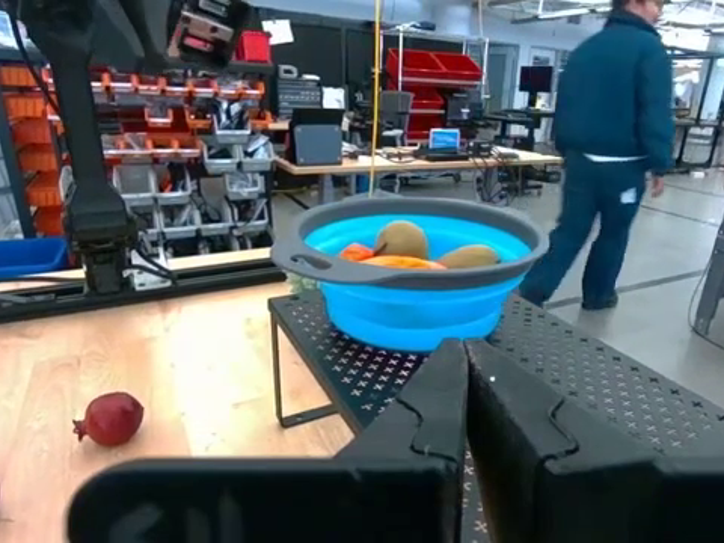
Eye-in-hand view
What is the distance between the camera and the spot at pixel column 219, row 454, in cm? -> 46.1 cm
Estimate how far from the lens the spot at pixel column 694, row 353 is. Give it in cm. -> 217.4 cm
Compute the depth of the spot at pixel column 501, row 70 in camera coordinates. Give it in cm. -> 530.5 cm
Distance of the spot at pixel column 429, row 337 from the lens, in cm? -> 34.2 cm
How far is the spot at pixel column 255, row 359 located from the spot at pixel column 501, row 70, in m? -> 5.516 m
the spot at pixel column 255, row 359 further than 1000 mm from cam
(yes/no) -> no
